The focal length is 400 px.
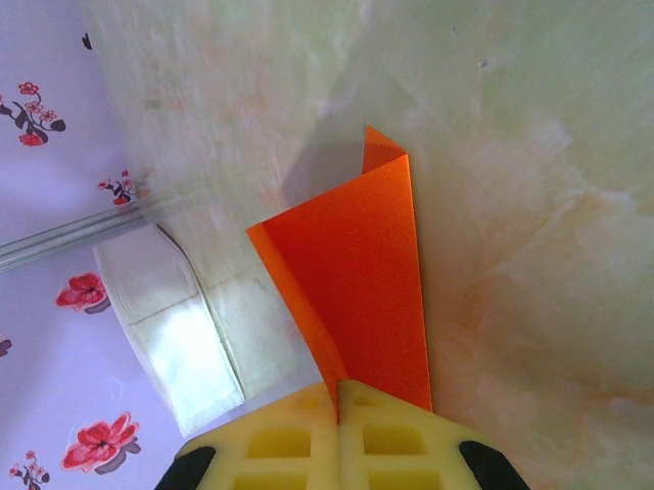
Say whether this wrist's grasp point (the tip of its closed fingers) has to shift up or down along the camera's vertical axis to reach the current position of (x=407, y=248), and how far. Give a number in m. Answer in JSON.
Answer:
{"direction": "up", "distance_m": 0.036}

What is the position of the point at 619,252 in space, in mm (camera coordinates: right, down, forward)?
(47, 1, 63)

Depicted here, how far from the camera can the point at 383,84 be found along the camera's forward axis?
0.092m

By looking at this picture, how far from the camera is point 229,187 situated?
0.223 m

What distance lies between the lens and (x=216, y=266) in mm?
348

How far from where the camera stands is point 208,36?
16.4 cm

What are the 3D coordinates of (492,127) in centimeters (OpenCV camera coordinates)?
(3.0, -2.2, 7.3)

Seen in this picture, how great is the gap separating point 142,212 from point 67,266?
0.184 metres

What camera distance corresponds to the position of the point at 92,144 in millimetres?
604

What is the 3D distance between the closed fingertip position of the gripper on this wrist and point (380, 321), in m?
0.028

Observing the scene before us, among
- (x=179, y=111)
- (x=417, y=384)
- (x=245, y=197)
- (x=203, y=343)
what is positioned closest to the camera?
(x=417, y=384)

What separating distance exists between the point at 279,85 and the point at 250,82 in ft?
0.073

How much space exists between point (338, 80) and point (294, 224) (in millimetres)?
40

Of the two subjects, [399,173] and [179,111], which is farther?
[179,111]

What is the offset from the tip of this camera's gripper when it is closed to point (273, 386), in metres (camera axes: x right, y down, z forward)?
(-0.052, 0.088, 0.258)

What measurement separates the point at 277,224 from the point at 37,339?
79.2cm

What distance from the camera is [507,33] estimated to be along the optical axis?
6.4 cm

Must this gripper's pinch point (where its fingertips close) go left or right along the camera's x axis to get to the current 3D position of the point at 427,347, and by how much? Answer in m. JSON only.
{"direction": "right", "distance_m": 0.028}

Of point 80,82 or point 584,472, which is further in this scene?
point 80,82

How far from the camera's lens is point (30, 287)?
722 millimetres

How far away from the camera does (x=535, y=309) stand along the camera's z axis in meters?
0.082

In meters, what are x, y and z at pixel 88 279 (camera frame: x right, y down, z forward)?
(-0.463, 0.064, 0.756)

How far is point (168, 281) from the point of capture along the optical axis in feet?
1.505

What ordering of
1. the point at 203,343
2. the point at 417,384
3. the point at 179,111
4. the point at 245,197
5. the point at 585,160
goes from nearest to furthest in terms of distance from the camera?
the point at 585,160 → the point at 417,384 → the point at 245,197 → the point at 179,111 → the point at 203,343

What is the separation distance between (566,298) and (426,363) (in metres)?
0.054

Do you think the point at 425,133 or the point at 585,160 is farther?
the point at 425,133
